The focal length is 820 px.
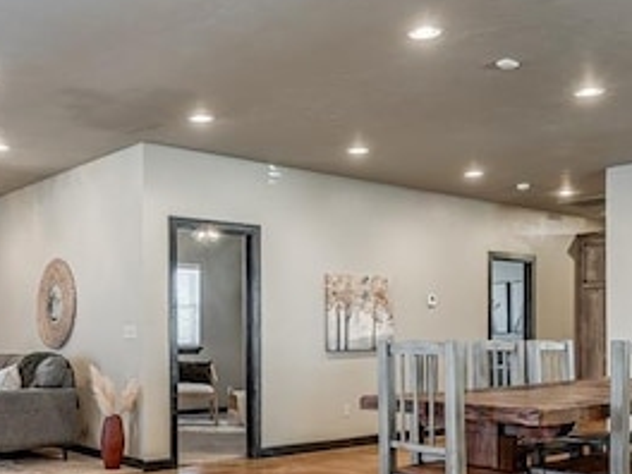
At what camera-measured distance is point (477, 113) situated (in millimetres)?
6223

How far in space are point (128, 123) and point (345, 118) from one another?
164 cm

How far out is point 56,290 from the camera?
791cm

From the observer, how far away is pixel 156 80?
5222 mm

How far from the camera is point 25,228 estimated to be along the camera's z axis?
874 centimetres

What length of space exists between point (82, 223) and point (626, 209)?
16.7ft

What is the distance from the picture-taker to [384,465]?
4.14 metres

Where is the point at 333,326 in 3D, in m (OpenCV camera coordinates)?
(0.16, 0.91, 8.19)

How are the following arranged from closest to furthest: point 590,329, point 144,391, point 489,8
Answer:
point 489,8
point 144,391
point 590,329

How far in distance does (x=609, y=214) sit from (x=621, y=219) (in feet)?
0.48

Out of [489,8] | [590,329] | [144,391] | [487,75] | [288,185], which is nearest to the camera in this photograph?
[489,8]

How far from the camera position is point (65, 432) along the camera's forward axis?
22.8 feet

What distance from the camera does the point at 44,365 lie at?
715cm

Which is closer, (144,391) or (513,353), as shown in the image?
(513,353)

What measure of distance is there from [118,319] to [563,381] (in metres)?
3.65

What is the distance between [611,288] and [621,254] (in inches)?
12.5

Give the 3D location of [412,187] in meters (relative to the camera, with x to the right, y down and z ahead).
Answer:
(1.02, -0.50, 9.16)

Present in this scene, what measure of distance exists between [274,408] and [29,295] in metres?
3.01

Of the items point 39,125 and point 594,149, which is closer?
point 39,125

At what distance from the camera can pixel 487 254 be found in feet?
32.7

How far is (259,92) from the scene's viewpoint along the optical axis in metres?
5.54

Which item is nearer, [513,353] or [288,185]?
[513,353]

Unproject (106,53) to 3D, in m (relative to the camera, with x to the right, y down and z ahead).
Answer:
(-1.20, -1.03, 4.72)
